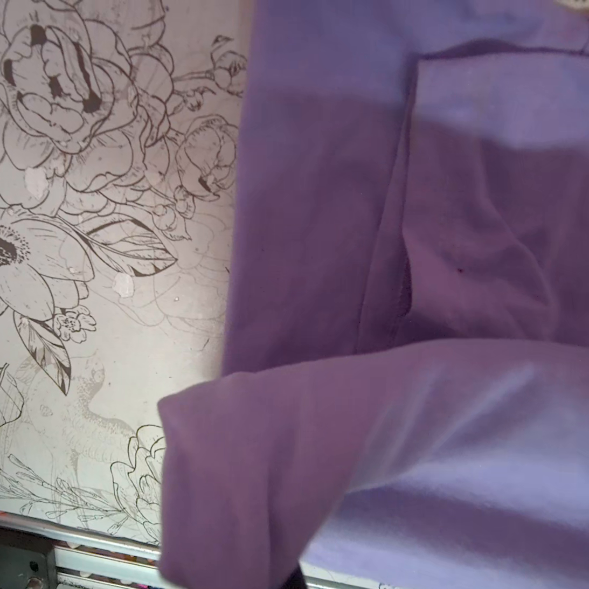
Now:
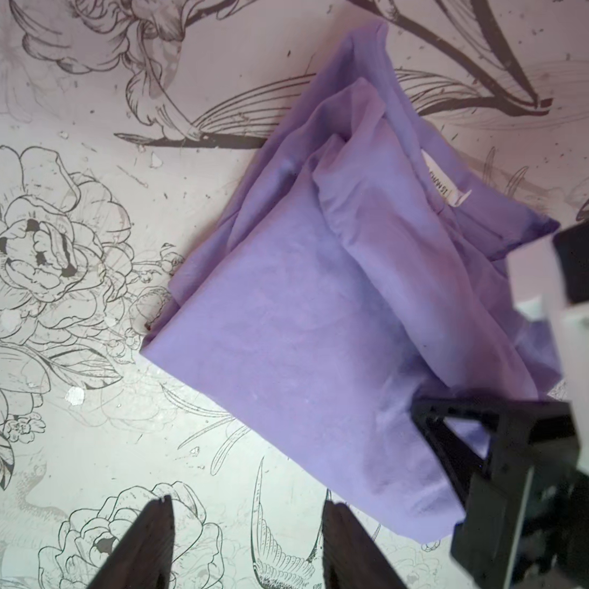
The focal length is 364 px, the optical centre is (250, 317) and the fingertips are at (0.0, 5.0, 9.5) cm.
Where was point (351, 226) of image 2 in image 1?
out of view
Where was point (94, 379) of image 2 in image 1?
[142, 263]
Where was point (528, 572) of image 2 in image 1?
out of view
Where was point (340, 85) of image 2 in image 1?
out of view
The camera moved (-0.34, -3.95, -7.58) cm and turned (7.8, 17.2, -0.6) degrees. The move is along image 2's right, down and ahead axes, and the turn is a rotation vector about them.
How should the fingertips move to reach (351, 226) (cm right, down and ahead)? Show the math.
Match in image 1: out of view, so can't triangulate
Depth by eye ~ 18.1 cm
Right of the camera ~ 5.0 cm
Down from the camera ~ -4.2 cm
From the fingertips = (right, down, depth) - fingertips = (5.0, -4.2, 18.1) - (0.0, 5.0, 9.5) = (5.0, -9.2, 8.6) cm
Would the fingertips close on that exact spot? no
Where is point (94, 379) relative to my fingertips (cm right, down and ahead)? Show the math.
Match in image 1: (142, 263)
Lens distortion: small
Without the rotation = (142, 263) rotated by (-7.8, -17.2, 0.6) degrees = (10, 307)
Parallax in x = 10 - 94 = -84 px
Pixels from centre = 10 - 250 = -240 px
Depth = (focal length * move right - pixels from centre * move ahead) / parallax = (364 * (-0.34) - (-240) * (-7.58)) / (-84) = (-123.76 - 1819.2) / (-84) = -1942.96 / (-84) = 23.1 cm
Right of the camera ~ -9.9 cm
Down from the camera ~ 3.7 cm
From the fingertips = (right, down, depth) - fingertips = (-9.9, 3.7, 23.1) - (0.0, 5.0, 9.5) = (-9.9, -1.3, 13.6) cm
Would the fingertips close on that exact spot? no
